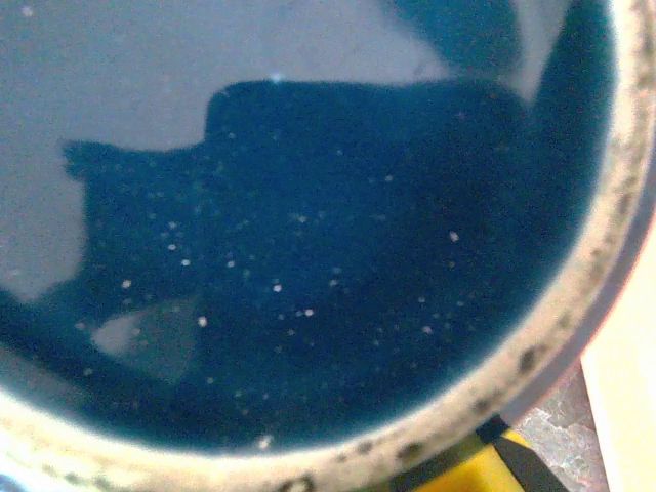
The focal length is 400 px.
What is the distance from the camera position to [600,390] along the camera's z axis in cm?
19.7

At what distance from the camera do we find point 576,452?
0.651 ft

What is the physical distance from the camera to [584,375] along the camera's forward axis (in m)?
0.198

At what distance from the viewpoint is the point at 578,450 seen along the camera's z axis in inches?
7.81

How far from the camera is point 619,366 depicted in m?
0.200

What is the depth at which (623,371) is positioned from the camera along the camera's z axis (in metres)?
0.200

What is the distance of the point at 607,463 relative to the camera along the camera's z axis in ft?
0.643
